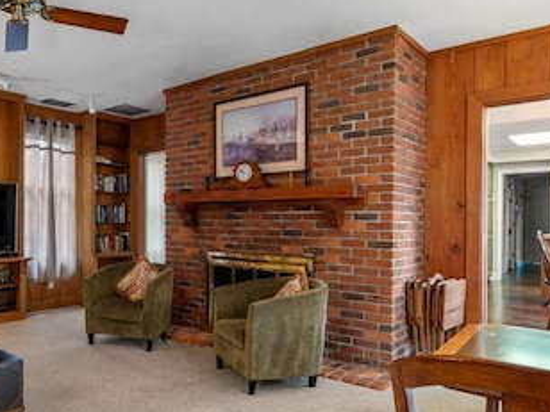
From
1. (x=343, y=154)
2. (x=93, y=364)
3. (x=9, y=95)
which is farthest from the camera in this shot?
(x=9, y=95)

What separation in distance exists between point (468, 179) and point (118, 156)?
13.6 feet

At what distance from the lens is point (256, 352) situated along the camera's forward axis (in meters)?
2.98

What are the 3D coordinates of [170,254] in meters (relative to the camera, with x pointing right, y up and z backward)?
(-1.10, -0.50, -4.94)

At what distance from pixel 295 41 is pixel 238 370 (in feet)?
8.07

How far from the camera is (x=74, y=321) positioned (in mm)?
4707

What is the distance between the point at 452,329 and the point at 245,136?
2234 mm

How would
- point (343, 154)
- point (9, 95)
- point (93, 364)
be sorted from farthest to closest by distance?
1. point (9, 95)
2. point (343, 154)
3. point (93, 364)

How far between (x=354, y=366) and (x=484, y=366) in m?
3.13

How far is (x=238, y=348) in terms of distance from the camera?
311 cm

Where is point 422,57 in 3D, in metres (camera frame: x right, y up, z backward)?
(1.08, 1.15, -4.27)

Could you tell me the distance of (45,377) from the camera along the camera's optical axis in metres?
2.99

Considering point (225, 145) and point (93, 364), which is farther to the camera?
point (225, 145)

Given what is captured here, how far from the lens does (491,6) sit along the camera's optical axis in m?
3.54

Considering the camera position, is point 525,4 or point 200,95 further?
point 200,95

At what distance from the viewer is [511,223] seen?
1218cm

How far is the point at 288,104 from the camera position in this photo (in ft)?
13.8

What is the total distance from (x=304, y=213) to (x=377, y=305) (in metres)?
0.91

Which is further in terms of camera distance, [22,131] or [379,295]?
[22,131]

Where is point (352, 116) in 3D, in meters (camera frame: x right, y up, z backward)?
(0.53, 0.66, -3.93)

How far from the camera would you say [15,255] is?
4681 mm

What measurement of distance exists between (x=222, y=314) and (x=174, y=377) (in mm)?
579

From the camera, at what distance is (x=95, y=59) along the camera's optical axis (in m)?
3.97
